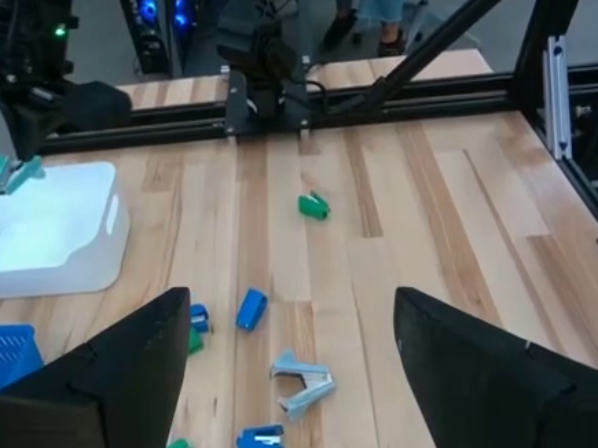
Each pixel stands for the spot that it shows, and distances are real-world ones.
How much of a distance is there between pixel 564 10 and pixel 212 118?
1.554 ft

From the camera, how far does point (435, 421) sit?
91 millimetres

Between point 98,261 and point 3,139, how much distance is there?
2232 mm

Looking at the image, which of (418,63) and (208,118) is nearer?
(418,63)

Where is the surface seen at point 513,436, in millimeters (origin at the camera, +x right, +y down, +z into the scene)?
(32, 32, 69)

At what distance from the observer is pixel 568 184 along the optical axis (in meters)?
0.562

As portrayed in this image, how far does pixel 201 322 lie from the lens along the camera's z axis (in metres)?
0.438

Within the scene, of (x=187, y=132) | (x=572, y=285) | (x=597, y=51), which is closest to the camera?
(x=572, y=285)

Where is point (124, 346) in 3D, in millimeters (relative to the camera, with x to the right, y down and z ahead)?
(-29, 20, 70)

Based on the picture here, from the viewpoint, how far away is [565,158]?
1.939 feet

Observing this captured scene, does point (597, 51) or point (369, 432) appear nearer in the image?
point (369, 432)

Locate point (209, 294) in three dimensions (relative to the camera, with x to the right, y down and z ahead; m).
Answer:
(-0.097, 0.077, 0.475)

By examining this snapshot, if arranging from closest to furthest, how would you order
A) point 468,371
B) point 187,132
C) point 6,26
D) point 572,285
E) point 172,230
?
1. point 468,371
2. point 6,26
3. point 572,285
4. point 172,230
5. point 187,132

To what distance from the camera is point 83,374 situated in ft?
0.197

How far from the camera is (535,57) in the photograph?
605 millimetres

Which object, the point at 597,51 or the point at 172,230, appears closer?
the point at 172,230

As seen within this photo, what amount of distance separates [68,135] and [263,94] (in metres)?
0.321

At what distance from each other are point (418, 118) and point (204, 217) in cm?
34.4

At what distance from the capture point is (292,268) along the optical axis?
0.494 m

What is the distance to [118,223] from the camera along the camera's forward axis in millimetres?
502

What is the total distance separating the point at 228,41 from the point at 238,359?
378 millimetres

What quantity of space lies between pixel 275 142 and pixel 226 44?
15.6cm

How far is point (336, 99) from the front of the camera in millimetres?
687
